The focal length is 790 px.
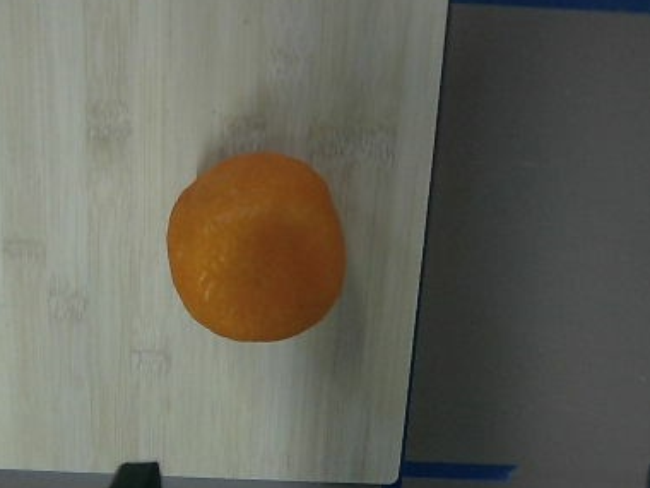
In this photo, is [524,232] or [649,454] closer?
[524,232]

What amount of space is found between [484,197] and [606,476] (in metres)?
0.17

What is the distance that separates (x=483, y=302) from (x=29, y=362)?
0.22 meters

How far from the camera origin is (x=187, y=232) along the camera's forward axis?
294mm

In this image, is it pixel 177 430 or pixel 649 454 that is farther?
pixel 649 454

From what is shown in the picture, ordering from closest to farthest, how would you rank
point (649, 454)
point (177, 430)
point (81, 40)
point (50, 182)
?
point (81, 40) < point (50, 182) < point (177, 430) < point (649, 454)

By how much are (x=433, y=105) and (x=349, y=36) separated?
1.85 inches

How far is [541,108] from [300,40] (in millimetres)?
111

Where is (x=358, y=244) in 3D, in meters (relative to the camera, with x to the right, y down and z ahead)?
(0.015, 0.000, 0.362)

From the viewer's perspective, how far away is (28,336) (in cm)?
37.6

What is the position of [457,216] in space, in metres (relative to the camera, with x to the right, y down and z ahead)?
(0.062, -0.013, 0.367)

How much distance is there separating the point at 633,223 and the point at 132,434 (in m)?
0.26

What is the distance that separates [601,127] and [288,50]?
0.472 ft

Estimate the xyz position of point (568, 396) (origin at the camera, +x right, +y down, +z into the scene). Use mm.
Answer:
(123, 77, 402)

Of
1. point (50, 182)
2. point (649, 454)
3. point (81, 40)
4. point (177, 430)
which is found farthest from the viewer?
point (649, 454)

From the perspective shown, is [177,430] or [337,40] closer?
[337,40]

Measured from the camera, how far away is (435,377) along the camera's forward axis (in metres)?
0.40

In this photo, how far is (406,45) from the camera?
332mm

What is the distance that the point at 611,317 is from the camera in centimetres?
38.7

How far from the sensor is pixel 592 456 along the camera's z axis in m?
0.41

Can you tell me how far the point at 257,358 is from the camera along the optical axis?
1.240ft

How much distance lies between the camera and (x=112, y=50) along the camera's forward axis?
330mm

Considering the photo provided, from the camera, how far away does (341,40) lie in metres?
0.33
